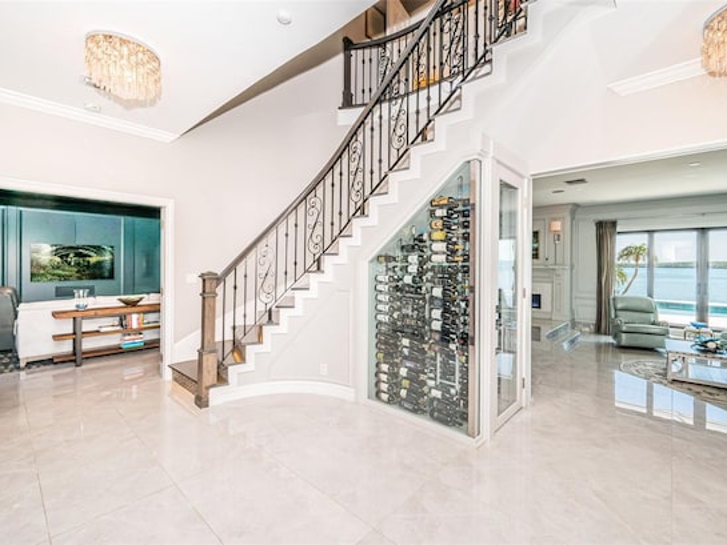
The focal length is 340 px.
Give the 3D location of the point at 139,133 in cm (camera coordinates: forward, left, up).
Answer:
(383, 251, 155)

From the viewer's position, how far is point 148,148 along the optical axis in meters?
3.94

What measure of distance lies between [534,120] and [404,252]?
5.02 ft

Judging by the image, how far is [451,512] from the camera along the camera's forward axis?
189 centimetres

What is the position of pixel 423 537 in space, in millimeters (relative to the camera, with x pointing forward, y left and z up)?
(1715, -299, -1322)

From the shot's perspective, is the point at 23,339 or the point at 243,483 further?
the point at 23,339

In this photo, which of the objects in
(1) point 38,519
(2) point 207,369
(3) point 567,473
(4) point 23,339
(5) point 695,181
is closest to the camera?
(1) point 38,519

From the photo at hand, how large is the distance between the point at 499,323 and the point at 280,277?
123 inches

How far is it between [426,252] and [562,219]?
6280 mm

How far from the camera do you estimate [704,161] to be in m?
4.34

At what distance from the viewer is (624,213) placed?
24.0 ft

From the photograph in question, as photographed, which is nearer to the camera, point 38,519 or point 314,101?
point 38,519

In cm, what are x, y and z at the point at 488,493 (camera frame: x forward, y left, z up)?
(205, -75, -132)

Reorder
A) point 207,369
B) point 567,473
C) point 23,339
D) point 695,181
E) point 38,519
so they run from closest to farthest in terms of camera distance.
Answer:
point 38,519 → point 567,473 → point 207,369 → point 23,339 → point 695,181

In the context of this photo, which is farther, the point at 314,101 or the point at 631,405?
the point at 314,101

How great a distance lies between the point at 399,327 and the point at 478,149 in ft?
5.32

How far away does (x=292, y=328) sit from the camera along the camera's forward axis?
142 inches

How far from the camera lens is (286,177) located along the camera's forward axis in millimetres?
5021

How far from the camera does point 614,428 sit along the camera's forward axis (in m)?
2.91

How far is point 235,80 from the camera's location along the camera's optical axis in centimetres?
284

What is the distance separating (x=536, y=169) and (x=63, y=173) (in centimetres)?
464

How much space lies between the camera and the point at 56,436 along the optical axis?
8.96 ft

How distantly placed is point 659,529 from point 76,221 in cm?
917
